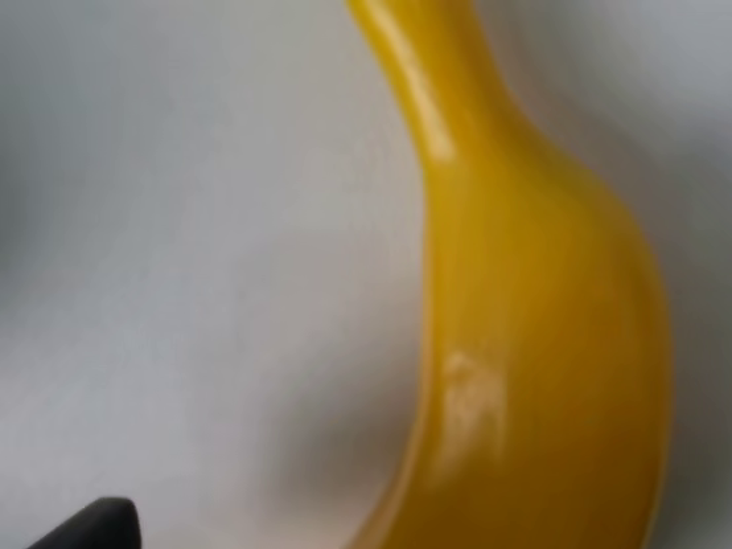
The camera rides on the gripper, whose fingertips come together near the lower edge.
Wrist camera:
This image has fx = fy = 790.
Find the left/right offset of the banana seen at (556, 397) relative to the tips of the gripper.
-> Right by 15 mm
which way in the cam pic up or down so the jaws face the banana seen at (556, 397)
A) up B) down
-> A
